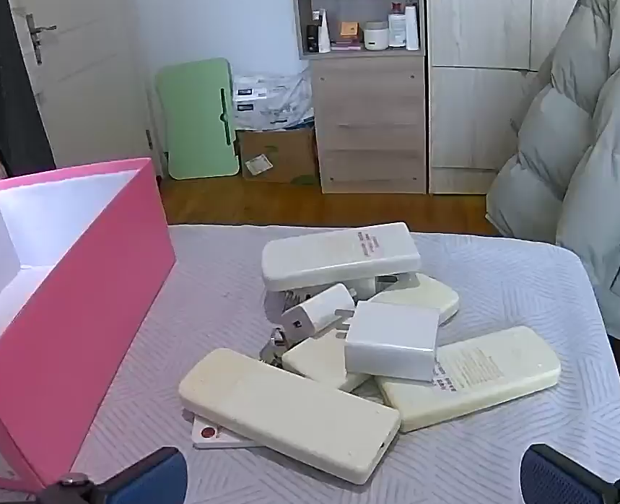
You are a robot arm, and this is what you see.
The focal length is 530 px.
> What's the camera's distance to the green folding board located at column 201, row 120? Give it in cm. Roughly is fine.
Approx. 258 centimeters.
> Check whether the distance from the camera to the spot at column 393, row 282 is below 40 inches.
Yes.
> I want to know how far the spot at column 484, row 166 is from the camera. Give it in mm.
Approx. 2123 millimeters.
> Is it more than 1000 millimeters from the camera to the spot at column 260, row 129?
Yes.
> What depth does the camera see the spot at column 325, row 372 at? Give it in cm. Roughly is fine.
Approx. 36 centimeters.
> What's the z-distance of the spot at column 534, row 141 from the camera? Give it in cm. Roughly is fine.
Approx. 103 centimeters.
